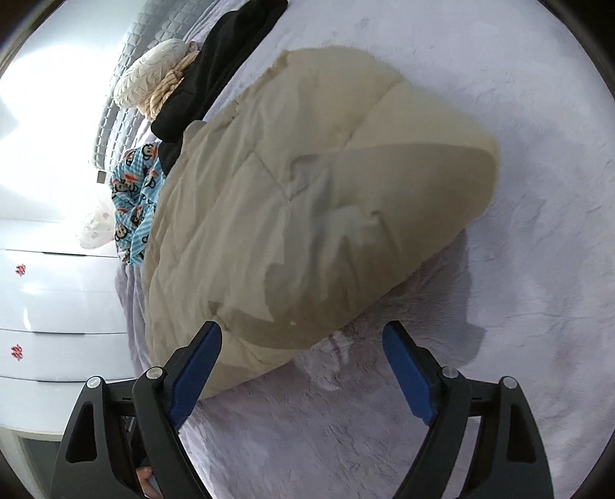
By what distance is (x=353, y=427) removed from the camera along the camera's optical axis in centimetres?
14.0

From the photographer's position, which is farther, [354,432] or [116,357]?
[116,357]

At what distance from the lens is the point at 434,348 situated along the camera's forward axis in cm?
11.1

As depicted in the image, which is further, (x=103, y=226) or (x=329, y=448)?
(x=103, y=226)

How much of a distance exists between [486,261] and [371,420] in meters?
0.125

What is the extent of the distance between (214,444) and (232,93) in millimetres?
585

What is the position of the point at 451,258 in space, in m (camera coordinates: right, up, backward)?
(0.079, 0.002, -0.108)

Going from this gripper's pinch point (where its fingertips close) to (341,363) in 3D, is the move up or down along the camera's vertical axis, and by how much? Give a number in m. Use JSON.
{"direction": "down", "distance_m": 0.035}

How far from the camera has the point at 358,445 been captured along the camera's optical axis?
13.3 centimetres

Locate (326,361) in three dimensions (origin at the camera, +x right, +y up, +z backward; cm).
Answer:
(1.9, -7.4, -16.5)

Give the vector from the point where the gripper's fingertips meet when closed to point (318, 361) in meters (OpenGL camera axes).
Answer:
(0.012, -0.040, -0.040)

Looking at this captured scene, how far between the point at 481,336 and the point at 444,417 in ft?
0.227

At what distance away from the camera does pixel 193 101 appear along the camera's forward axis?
36.2 cm

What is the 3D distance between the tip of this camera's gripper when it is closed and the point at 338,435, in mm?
105

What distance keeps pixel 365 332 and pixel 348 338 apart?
0.049ft

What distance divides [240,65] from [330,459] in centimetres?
57.2

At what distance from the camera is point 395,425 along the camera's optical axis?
119 mm

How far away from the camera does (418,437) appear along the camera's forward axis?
4.14 inches

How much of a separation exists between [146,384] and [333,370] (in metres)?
0.132

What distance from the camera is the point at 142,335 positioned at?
2.007 ft

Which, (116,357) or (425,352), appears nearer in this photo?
(425,352)

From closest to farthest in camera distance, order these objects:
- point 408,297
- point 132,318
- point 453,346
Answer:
point 453,346, point 408,297, point 132,318

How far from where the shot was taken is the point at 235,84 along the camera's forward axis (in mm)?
308

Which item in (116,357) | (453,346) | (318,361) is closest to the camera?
(453,346)

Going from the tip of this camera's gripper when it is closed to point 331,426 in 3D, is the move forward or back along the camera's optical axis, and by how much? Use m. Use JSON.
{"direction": "forward", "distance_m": 0.024}

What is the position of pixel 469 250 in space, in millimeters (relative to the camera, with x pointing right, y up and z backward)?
(86, 6, -100)

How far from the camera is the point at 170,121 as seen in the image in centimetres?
38.1
